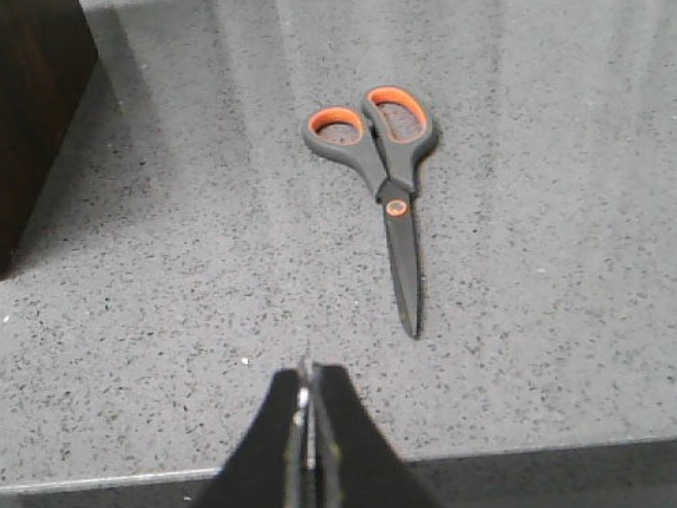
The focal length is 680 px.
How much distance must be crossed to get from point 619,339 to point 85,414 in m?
0.230

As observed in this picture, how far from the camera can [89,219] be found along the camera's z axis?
1.284ft

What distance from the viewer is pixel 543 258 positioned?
0.331 m

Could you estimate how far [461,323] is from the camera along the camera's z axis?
308mm

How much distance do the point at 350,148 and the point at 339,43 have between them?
0.154 meters

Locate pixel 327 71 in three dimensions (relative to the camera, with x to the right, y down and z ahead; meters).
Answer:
(-0.008, -0.132, 0.486)

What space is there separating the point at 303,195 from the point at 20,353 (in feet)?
0.551

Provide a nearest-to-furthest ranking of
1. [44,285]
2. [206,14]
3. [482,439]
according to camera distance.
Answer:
[482,439], [44,285], [206,14]

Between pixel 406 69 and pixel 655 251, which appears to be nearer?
pixel 655 251

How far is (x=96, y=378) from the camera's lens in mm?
308

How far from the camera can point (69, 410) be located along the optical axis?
0.974ft

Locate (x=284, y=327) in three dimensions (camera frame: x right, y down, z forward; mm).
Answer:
(-25, 34, 318)

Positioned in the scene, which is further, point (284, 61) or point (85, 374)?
point (284, 61)

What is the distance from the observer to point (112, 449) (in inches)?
11.04

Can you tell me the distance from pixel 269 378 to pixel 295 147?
0.174 metres

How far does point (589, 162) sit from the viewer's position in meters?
0.378

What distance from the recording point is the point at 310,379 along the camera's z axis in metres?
0.108

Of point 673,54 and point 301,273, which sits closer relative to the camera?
point 301,273

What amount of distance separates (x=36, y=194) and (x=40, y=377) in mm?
141

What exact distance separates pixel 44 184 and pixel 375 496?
1.304 feet

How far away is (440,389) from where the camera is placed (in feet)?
0.934

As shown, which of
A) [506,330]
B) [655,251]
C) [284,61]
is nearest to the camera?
[506,330]

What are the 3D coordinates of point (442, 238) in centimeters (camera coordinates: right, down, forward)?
(5.3, -0.8, 34.8)
